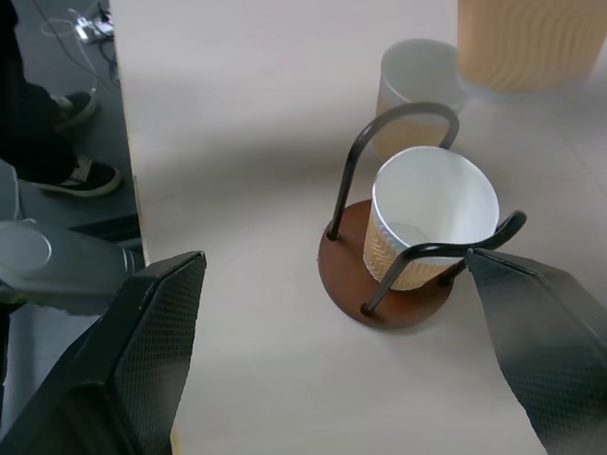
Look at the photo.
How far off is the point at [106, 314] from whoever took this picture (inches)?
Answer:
About 2.6 inches.
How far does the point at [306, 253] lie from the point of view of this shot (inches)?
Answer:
About 11.8 inches.
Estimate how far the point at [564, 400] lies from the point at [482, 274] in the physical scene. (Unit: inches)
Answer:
About 1.4 inches.
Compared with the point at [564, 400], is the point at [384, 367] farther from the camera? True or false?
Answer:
True.
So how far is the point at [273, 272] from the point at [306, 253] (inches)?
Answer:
About 1.2 inches.
